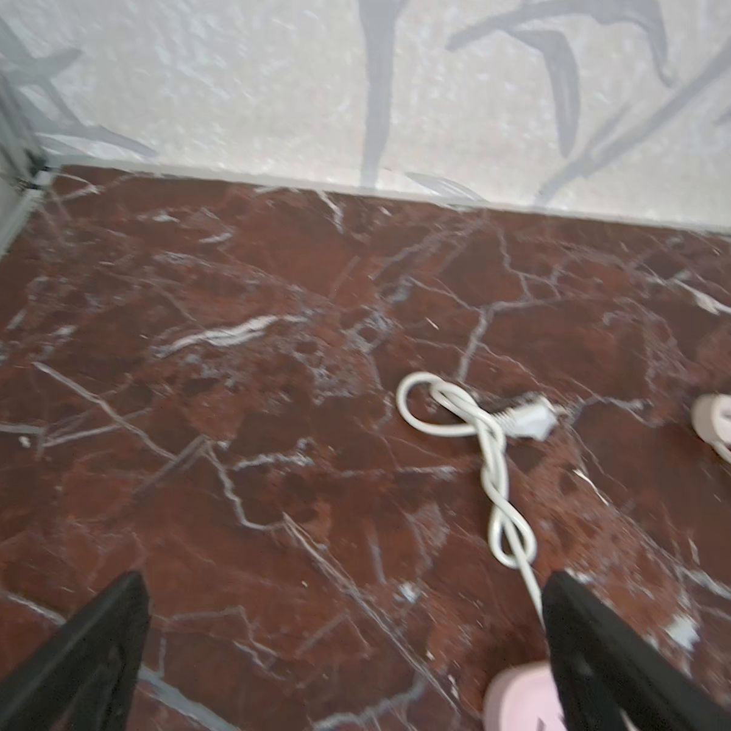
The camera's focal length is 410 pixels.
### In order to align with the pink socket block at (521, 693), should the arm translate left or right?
Right.

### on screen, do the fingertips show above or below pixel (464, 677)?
Above.

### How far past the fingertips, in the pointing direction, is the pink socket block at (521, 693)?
5.5 centimetres.

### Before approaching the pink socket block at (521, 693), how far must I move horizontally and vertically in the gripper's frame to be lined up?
Right: 9.1 centimetres, down: 14.9 centimetres.

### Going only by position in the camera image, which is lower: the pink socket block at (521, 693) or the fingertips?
The pink socket block at (521, 693).

